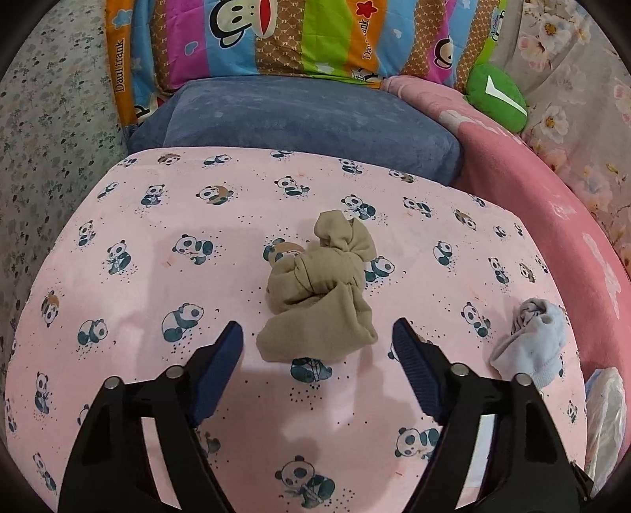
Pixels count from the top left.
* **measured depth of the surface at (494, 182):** 46 centimeters
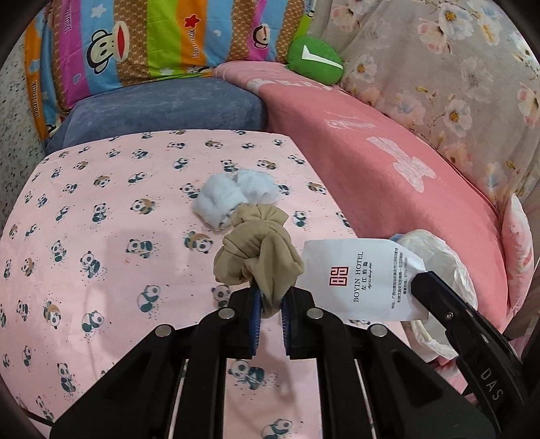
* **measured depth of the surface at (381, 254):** 14 centimeters
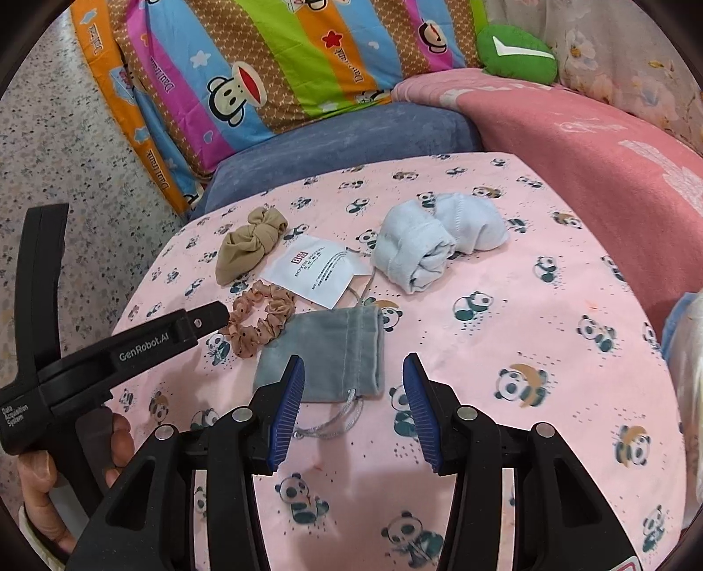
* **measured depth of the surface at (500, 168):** 32 centimeters
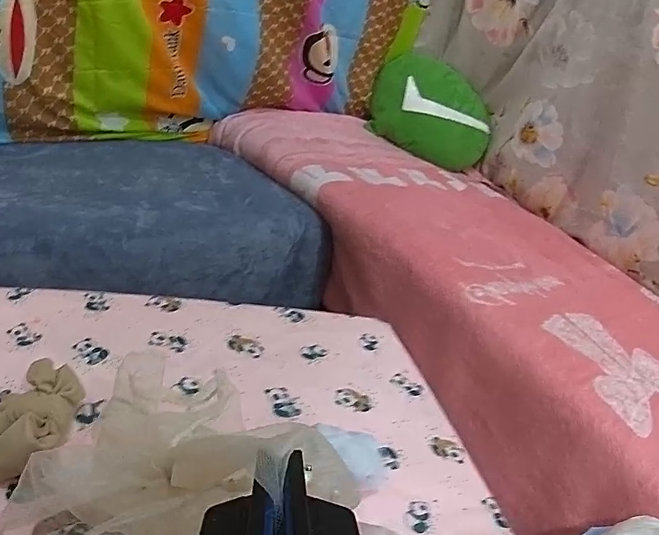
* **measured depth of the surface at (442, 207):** 93 centimeters
